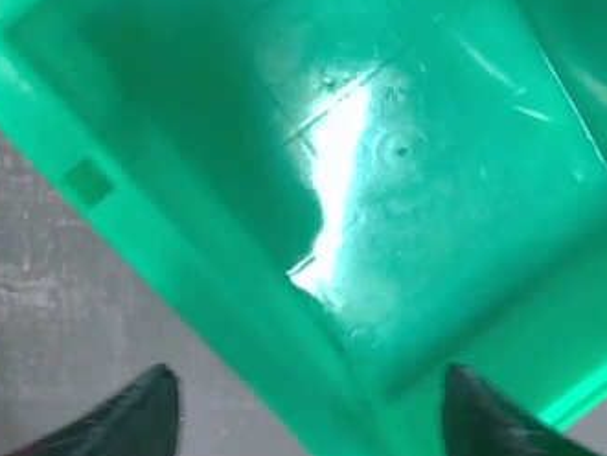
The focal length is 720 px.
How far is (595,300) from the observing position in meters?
0.207

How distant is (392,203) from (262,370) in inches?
3.61

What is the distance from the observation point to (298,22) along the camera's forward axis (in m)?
0.192

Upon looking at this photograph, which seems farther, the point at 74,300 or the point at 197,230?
the point at 74,300

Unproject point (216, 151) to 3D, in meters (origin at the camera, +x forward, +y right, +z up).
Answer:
(0.197, -0.023, 0.020)

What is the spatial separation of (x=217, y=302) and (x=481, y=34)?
11.8cm

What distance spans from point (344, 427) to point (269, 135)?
3.52 inches

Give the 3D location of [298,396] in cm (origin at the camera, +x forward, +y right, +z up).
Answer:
(13.5, -0.1, -3.2)

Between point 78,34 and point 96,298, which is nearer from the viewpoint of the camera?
point 78,34

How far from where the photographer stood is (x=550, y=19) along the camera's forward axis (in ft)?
0.621

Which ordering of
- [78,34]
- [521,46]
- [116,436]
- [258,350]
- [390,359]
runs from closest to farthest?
[116,436] < [258,350] < [78,34] < [521,46] < [390,359]

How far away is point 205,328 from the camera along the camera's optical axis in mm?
127

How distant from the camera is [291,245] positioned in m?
0.209

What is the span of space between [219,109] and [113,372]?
8.3cm

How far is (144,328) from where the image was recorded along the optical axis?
210 mm

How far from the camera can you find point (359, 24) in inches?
7.65

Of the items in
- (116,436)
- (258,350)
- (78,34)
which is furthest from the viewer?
(78,34)

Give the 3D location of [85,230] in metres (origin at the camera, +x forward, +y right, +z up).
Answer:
(0.200, -0.060, -0.001)

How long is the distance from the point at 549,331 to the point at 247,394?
9.3 centimetres

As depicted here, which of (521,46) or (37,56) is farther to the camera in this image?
(521,46)

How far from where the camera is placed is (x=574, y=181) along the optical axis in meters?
0.218

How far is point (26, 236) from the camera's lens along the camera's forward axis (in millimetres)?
198

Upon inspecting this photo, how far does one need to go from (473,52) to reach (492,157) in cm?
3.1
